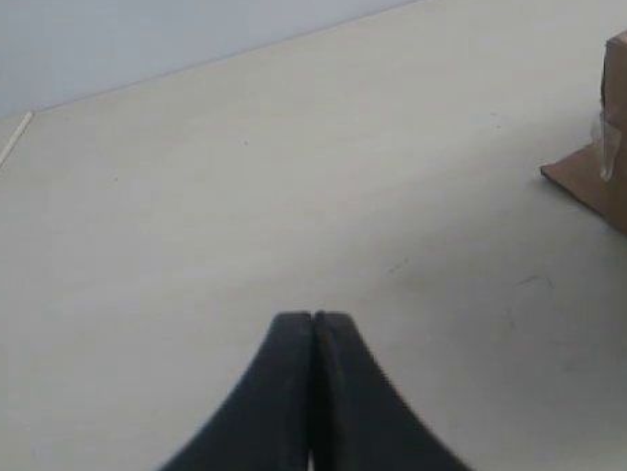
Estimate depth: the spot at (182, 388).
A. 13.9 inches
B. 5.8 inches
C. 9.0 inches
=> A
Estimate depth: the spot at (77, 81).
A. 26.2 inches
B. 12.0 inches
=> A
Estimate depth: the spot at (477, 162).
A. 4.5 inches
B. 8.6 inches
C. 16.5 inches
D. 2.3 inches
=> C
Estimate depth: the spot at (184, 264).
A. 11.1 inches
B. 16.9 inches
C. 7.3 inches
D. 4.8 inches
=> B
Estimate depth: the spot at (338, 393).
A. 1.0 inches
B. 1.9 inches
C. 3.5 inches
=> C
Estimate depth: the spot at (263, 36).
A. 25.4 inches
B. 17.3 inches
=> A
